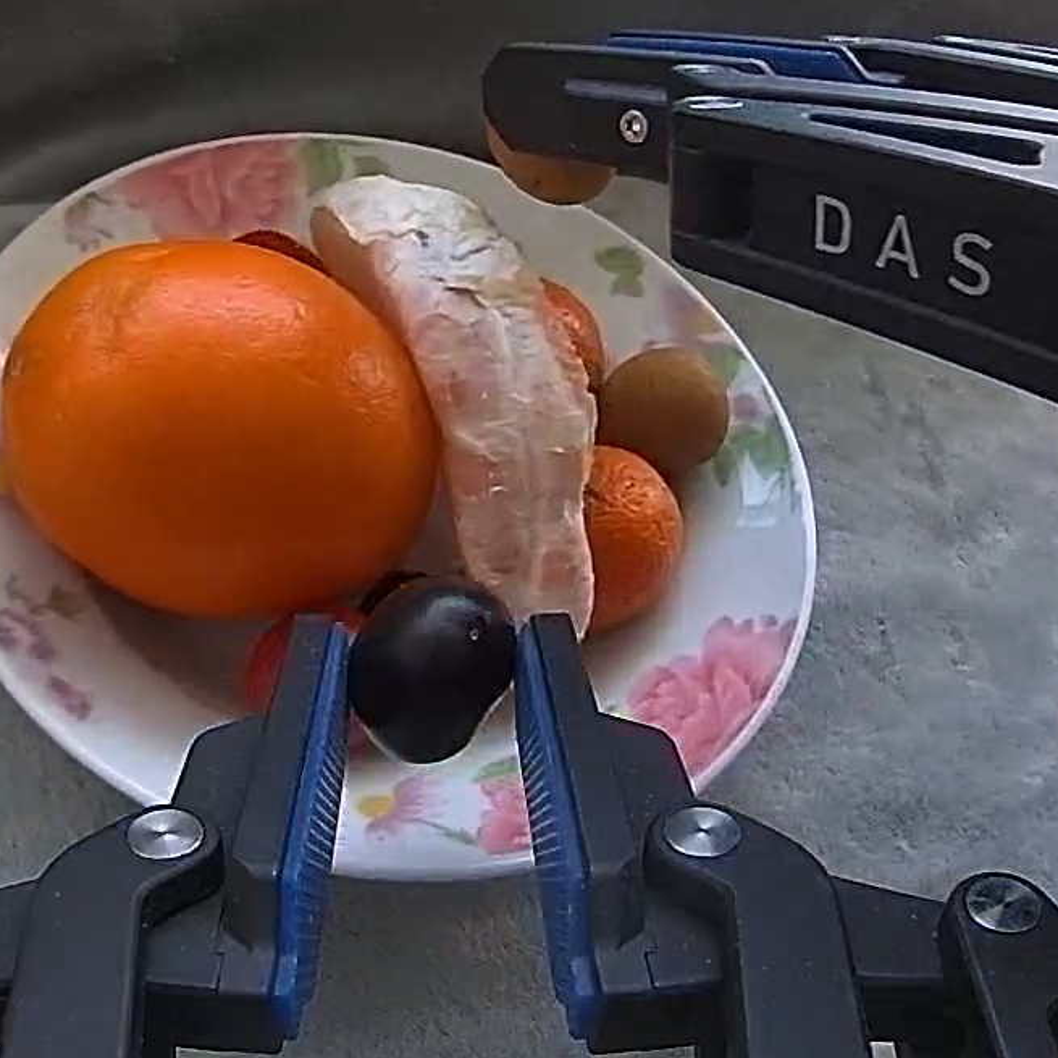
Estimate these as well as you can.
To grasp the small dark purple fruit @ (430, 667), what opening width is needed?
0.018 m

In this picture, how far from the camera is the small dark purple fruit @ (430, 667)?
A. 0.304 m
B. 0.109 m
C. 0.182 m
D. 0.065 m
B

